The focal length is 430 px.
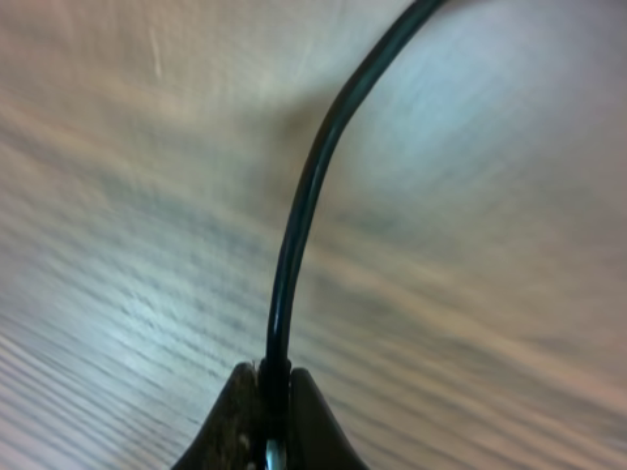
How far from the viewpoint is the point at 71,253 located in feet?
0.515

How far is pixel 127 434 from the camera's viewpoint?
0.564 feet

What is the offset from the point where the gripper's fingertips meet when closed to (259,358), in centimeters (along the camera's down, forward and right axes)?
(1.4, 7.1, -1.4)

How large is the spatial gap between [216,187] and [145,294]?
0.051 metres

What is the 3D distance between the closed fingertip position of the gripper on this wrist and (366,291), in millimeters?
71

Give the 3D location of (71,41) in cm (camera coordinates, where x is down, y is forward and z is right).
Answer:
(-6.8, 14.2, -8.5)

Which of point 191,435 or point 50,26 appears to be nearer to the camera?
point 50,26

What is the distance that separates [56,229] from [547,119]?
0.594 ft

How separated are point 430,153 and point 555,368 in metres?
0.094

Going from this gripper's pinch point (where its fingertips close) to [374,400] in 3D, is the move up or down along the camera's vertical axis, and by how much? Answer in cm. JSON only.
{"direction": "down", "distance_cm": 3.0}

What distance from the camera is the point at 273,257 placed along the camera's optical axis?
157mm

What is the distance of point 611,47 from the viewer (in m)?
0.143

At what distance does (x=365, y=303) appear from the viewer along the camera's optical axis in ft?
0.525

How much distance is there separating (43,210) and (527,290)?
0.182 meters

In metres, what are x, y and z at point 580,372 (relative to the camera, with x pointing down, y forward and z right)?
(0.051, 0.165, 0.099)

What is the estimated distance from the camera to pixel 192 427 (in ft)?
0.562

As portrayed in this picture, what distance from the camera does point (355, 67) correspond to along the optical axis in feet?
0.472

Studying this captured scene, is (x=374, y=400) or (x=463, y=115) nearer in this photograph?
(x=463, y=115)

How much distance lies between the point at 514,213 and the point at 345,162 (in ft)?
0.203

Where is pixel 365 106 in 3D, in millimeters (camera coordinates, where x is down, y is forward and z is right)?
(-44, 146, 17)

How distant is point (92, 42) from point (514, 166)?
6.02 inches

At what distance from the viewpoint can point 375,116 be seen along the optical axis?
0.482 feet

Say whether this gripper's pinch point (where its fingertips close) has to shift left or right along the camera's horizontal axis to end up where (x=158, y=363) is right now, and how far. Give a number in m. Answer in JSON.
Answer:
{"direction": "left", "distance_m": 0.055}

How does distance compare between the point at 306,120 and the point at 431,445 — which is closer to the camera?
the point at 306,120

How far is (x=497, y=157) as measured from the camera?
15.0 cm
